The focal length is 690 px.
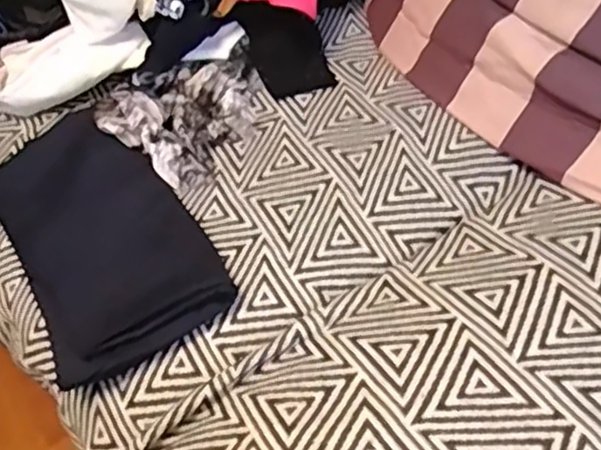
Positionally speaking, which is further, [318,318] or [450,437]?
[318,318]

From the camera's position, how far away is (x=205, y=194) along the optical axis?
861 millimetres

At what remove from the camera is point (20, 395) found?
3.702 feet

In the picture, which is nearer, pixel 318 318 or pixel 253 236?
pixel 318 318

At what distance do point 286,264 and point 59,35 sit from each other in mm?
544

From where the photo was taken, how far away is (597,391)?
611 millimetres

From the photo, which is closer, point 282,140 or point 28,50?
point 282,140

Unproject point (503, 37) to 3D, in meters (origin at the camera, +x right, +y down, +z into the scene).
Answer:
(0.237, -0.219, 0.811)

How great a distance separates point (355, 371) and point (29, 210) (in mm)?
423

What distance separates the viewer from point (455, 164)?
834 mm

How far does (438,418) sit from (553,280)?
0.186 m

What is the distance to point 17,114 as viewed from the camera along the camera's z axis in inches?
39.44

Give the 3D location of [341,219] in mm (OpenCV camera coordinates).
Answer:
(48, -7, 801)

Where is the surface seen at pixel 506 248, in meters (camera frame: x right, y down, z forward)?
(0.217, 0.024, 0.734)

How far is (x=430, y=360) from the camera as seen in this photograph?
651 mm

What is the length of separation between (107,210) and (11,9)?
482mm

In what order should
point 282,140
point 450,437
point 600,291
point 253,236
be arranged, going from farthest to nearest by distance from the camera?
point 282,140
point 253,236
point 600,291
point 450,437

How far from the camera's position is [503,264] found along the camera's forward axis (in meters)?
0.715

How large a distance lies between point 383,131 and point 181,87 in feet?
0.960

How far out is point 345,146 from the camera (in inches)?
34.02

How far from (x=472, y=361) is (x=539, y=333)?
70 mm

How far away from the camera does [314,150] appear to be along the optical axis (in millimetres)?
870

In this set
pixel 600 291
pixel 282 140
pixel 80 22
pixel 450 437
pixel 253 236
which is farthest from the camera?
pixel 80 22
